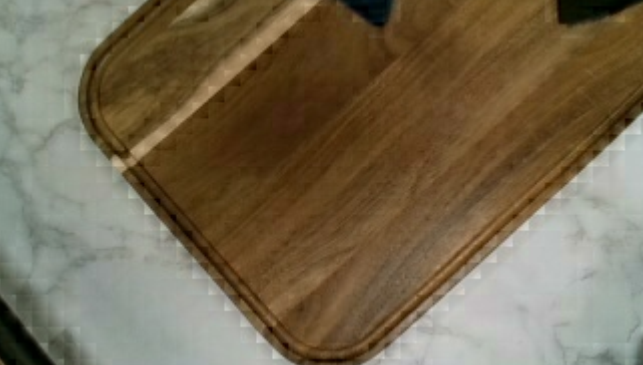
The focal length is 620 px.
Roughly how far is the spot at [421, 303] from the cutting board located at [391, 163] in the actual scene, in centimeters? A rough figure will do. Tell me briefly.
Estimated: 10 cm.
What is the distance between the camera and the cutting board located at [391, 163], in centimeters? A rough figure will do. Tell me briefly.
Depth: 45 cm.
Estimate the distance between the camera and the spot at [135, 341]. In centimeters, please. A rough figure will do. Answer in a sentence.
That's 47 cm.
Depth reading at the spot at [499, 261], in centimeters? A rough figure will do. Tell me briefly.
Looks like 45 cm.
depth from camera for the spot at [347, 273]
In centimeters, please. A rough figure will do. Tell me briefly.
45 cm.
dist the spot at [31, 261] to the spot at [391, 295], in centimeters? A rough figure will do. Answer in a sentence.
That's roughly 27 cm.
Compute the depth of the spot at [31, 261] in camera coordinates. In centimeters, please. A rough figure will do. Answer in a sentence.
It's 48 cm away.
